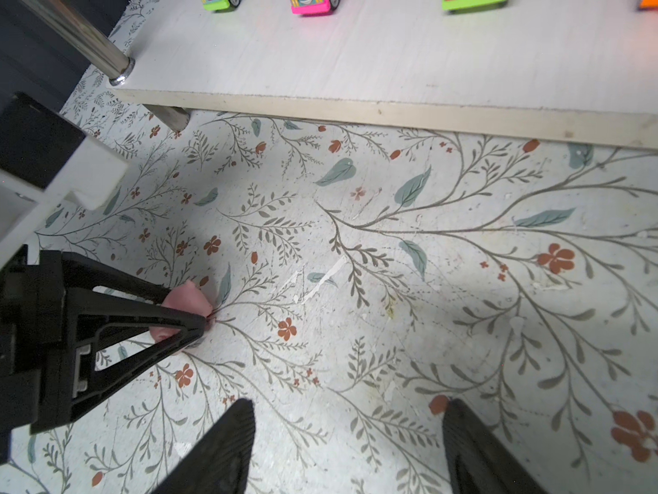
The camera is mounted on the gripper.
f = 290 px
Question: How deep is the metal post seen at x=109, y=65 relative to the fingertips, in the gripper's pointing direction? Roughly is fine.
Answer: Around 24 cm

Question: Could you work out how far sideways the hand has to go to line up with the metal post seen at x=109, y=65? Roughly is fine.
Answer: 21 cm left

